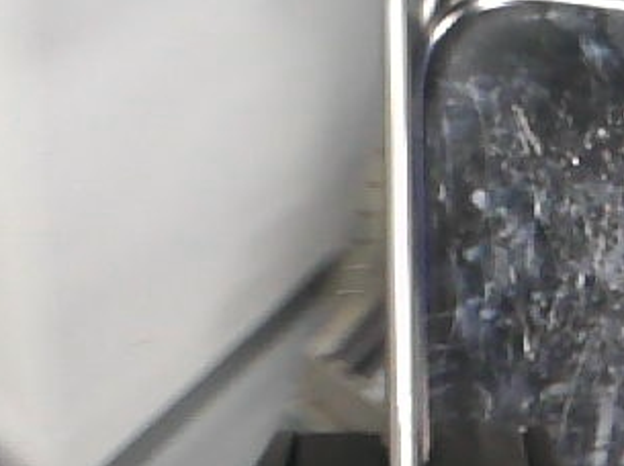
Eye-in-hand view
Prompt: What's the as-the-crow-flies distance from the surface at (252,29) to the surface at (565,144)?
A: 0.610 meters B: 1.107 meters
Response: A

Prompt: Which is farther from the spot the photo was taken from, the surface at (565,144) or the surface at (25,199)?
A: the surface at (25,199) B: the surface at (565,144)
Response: A

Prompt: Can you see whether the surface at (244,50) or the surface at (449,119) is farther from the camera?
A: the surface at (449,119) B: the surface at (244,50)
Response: B

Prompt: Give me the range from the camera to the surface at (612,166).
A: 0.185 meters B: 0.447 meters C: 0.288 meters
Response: A

